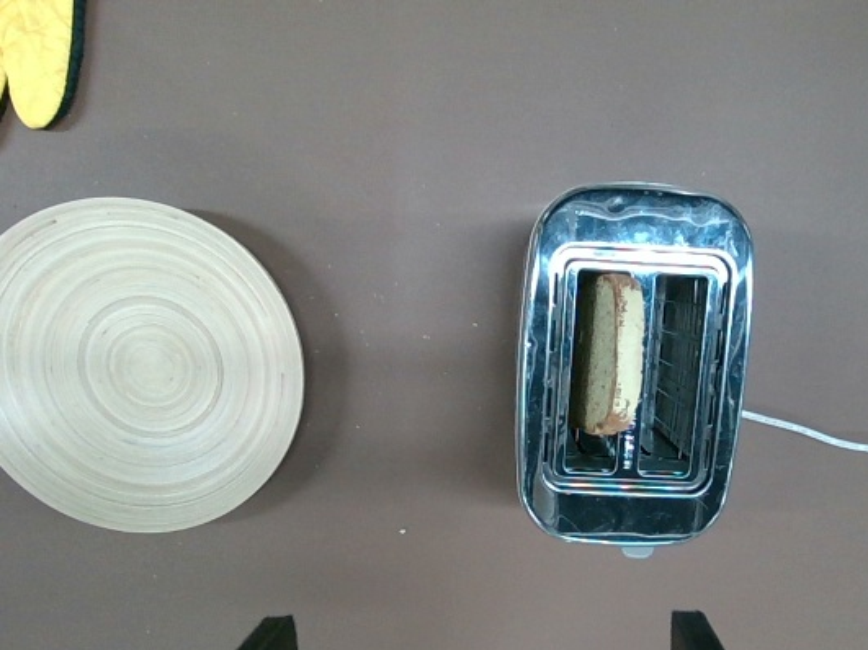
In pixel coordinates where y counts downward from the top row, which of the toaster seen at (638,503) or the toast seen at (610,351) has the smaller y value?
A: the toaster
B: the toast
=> B
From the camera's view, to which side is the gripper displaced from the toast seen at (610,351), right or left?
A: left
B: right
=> A
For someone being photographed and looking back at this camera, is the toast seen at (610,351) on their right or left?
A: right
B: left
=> B
